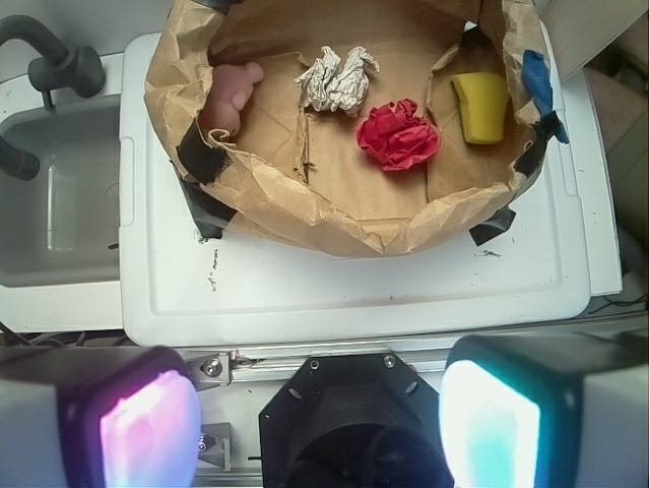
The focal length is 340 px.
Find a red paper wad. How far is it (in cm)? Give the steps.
Pixel: (398, 135)
Edges: (374, 108), (419, 163)
Size in the image = √((419 − 374)² + (163 − 108)²) = 71 px
Physical size ≈ 5.4 cm
Distance = focal length × physical size ÷ size in the image = 340 × 5.4 ÷ 71 = 25.9 cm
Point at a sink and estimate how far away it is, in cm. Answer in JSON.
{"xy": [61, 194], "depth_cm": 37.5}
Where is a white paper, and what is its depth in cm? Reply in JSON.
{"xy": [337, 80], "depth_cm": 25.6}
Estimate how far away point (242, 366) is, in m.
0.28
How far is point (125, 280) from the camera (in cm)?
28.9
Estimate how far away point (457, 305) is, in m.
0.28
